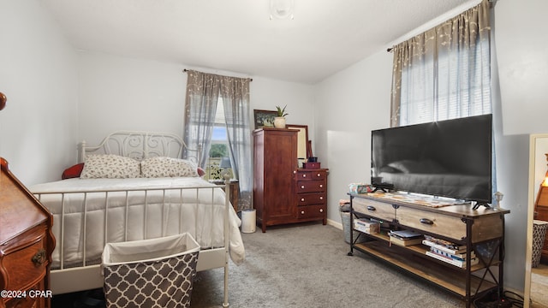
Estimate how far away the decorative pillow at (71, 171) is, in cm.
293.4
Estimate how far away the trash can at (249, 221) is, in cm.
377.9
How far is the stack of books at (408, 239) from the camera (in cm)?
231.8
